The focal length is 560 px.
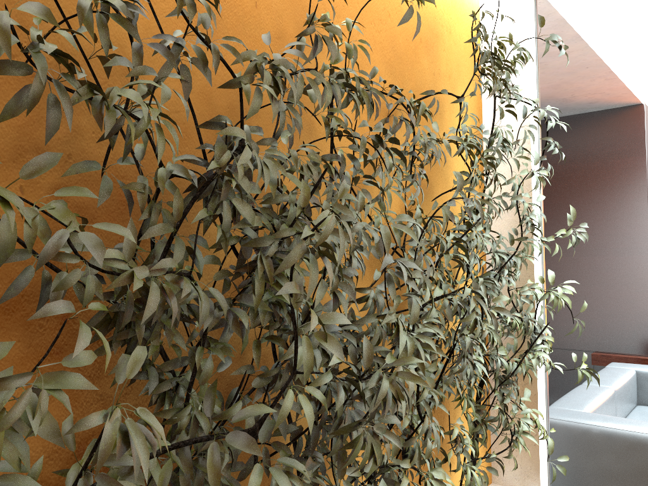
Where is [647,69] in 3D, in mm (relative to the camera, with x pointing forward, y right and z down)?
(5597, 3228, -1726)

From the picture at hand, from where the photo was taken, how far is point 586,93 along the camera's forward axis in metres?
4.95

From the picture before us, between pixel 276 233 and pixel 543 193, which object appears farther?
pixel 543 193

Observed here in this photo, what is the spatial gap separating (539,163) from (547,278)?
10.8ft

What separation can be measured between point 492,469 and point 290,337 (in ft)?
4.67

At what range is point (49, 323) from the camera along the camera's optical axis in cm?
118

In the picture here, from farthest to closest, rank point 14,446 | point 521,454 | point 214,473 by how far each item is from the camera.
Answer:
point 521,454 > point 214,473 > point 14,446

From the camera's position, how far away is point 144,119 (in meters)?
1.04

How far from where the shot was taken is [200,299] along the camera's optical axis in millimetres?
1057

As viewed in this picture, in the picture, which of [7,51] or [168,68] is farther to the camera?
[168,68]

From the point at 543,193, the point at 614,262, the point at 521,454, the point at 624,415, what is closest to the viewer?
the point at 521,454

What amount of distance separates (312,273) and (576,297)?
535cm

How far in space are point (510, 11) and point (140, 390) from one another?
102 inches

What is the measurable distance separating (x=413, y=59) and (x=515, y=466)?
172 cm

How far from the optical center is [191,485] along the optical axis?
119 centimetres

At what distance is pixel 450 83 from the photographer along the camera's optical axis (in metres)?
2.70

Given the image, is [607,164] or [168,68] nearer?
[168,68]

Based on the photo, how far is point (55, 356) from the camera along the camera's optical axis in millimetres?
1189

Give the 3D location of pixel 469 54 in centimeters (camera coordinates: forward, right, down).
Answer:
(288, 75, -97)

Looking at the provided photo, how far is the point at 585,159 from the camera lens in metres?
5.64

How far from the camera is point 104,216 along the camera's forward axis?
128cm

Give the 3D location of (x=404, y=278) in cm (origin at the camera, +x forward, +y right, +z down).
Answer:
(137, 20, 9)

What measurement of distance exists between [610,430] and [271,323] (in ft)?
8.24
